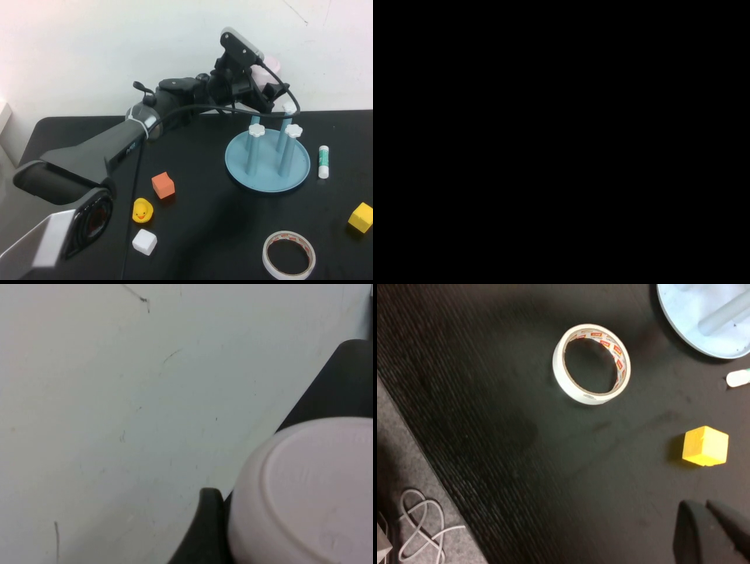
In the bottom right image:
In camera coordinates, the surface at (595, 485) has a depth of 0.389 m.
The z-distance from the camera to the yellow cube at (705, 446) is 0.414 m.
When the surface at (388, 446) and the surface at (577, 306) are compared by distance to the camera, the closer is the surface at (577, 306).
